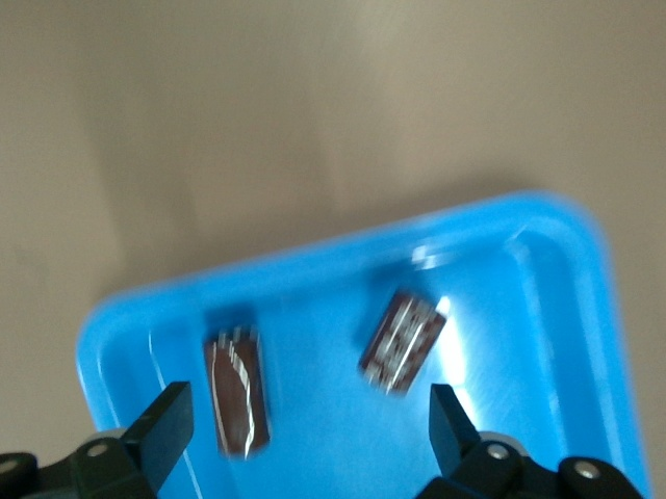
Q: What gripper opening do I need for the dark brown electrolytic capacitor at (410, 327)? (in inches) Digits only.
A: 1.0
Q: Determine the length of the dark brown electrolytic capacitor at (410, 327). (in inches) Digits only.
A: 1.8
Q: How far off is the dark brown electrolytic capacitor at (410, 327) from whoever took this picture? (in inches) Digits only.
A: 7.5
